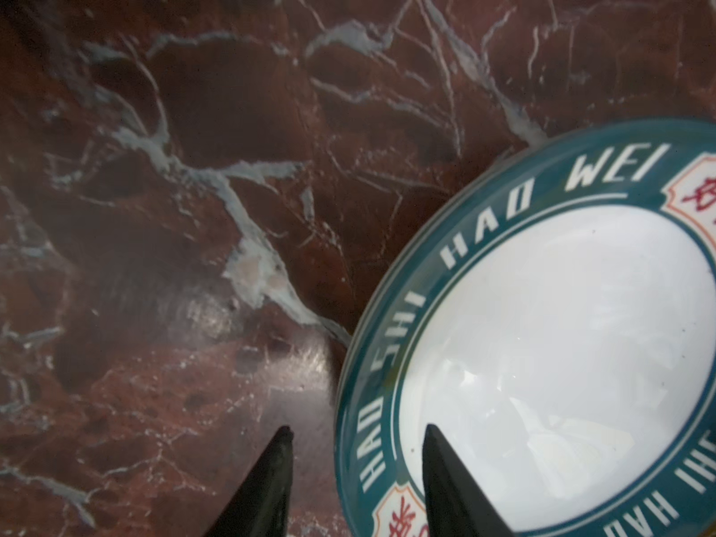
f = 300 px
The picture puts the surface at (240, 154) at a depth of 101 millimeters.
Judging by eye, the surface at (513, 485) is 143 millimeters from the camera.
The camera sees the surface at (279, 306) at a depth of 115 millimeters.
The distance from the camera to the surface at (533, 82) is 109 millimeters.
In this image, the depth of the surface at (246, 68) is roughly 95 millimeters.
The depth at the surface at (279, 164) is 103 millimeters.
